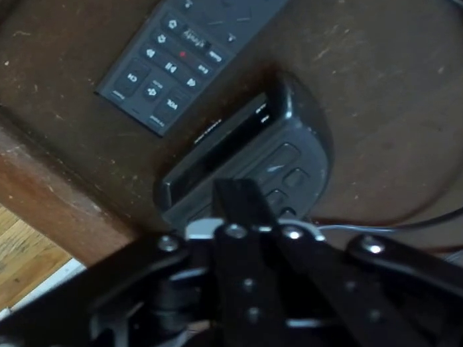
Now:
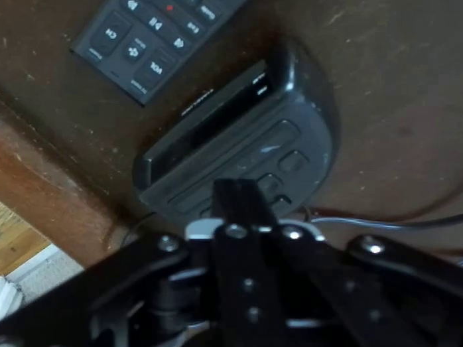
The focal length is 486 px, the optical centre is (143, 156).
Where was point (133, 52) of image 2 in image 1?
[152, 92]
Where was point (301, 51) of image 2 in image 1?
[295, 83]
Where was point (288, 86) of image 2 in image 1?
[287, 114]
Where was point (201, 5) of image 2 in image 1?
[209, 51]
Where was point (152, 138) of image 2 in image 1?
[168, 164]
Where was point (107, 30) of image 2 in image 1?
[128, 75]
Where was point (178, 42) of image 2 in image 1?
[191, 82]
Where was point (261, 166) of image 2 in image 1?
[268, 184]
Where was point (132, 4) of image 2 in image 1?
[150, 52]
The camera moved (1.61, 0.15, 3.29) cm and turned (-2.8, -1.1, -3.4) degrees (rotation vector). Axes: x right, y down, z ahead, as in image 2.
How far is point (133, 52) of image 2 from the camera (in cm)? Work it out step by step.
Match in image 1: (152, 92)
Lens distortion: small
With the camera's turn undone = (152, 92) rotated by (2.8, 1.1, 3.4) degrees = (166, 69)
Shift in x = 166 - 133 = 33 px
Pixels from centre = 166 - 143 = 23 px
Depth = (focal length * move right - pixels from centre * move ahead) / shift = (486 * 1.61 - 23 * 3.29) / 33 = (782.46 - 75.67) / 33 = 706.79 / 33 = 21.4 cm
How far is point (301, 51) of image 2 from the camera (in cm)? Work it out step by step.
Match in image 1: (295, 83)
Lens distortion: small
With the camera's turn undone = (295, 83) rotated by (2.8, 1.1, 3.4) degrees = (311, 68)
Shift in y = 68 - 51 = 17 px
Pixels from centre = 68 - 156 = -88 px
Depth = (focal length * move down - pixels from centre * move ahead) / shift = (486 * 0.15 - (-88) * 3.29) / 17 = (72.9 - (-289.52)) / 17 = 362.42 / 17 = 21.3 cm
